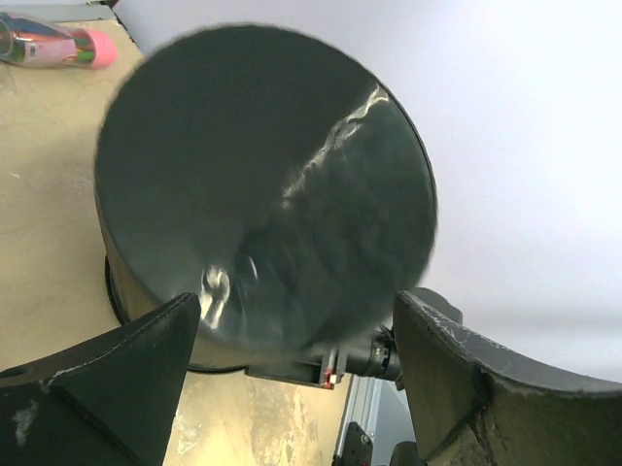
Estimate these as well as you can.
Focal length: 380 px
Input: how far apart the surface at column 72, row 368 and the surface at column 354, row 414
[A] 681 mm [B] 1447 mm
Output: [A] 681 mm
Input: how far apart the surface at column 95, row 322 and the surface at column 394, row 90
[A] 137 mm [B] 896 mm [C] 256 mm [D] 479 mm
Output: [D] 479 mm
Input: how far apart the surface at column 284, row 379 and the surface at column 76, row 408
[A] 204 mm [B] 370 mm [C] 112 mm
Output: [B] 370 mm
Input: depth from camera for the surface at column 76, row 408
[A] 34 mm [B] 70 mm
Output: [B] 70 mm
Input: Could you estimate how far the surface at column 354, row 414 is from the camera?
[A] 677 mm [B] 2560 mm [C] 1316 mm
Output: [A] 677 mm
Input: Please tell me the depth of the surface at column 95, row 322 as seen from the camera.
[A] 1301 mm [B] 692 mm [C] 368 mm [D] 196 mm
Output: [C] 368 mm
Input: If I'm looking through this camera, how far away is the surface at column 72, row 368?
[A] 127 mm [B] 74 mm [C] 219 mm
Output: [B] 74 mm
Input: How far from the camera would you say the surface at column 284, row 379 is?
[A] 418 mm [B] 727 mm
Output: [A] 418 mm
